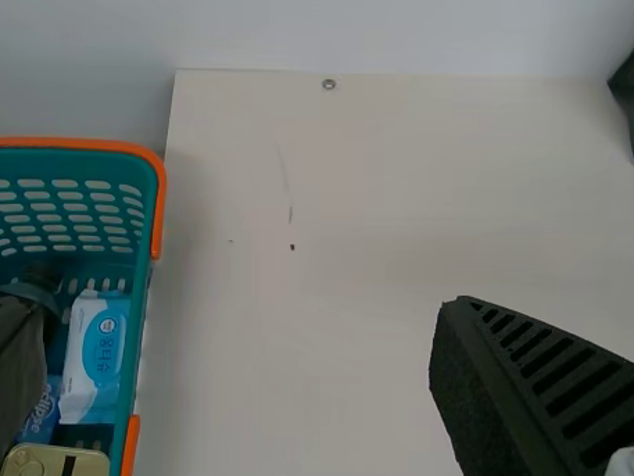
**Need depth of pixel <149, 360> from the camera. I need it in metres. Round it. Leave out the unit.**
0.44

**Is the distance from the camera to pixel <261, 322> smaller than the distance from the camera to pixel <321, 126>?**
yes

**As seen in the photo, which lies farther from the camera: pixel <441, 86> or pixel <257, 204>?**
pixel <441, 86>

